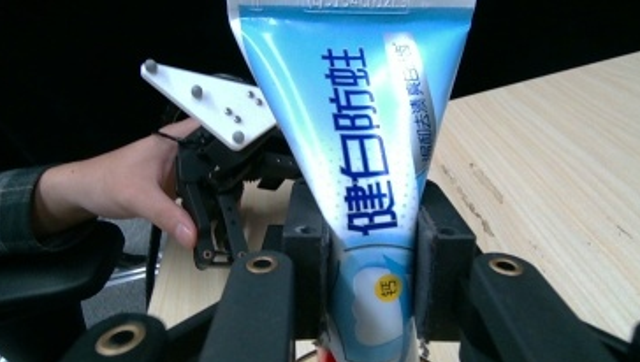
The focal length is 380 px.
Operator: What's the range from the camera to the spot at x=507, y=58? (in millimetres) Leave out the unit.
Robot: 876
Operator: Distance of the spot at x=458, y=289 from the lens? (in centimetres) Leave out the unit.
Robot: 7.5
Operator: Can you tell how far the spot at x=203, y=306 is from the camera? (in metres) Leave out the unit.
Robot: 0.286
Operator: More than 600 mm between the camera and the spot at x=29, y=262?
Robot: Nope
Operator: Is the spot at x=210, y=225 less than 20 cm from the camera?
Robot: Nope
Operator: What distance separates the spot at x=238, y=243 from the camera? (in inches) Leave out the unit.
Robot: 10.0
